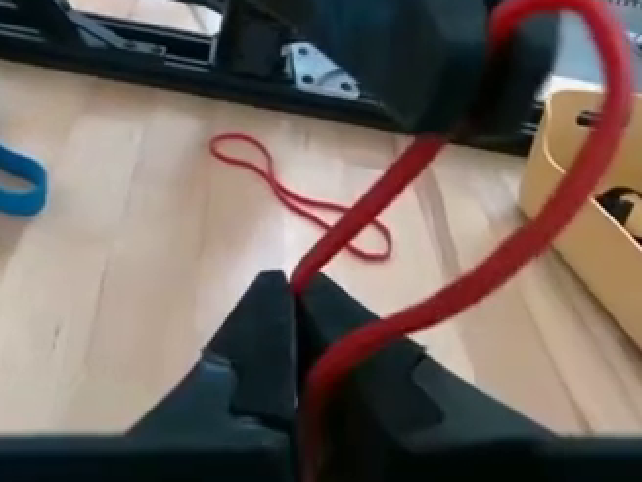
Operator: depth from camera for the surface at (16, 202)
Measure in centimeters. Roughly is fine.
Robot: I'd estimate 32 cm.
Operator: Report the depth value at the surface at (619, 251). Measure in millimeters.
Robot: 378 mm or so.
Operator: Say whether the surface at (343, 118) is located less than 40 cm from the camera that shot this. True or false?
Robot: false
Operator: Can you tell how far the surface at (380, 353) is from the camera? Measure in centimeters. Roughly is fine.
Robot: I'd say 8 cm.
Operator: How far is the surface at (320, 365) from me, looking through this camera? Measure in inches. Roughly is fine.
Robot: Roughly 3 in.
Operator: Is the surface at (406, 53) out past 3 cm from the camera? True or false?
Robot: true
